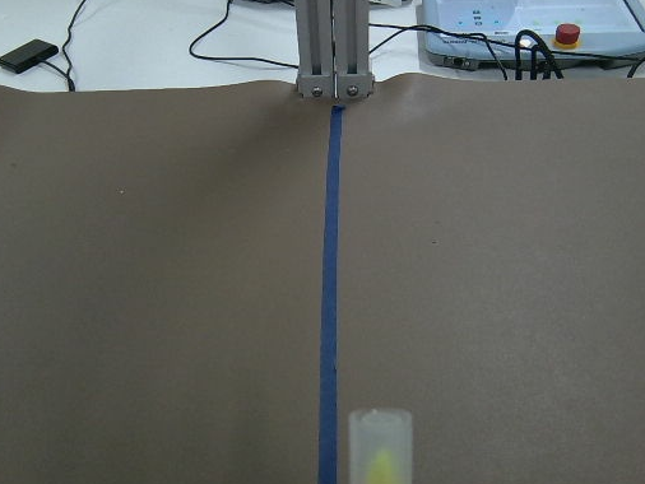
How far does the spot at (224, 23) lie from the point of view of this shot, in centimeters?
91.3
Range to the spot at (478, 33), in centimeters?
75.9
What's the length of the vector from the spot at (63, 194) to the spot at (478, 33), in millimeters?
549
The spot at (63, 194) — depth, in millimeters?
479
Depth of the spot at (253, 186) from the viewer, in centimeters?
47.3
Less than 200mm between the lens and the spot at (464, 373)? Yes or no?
No
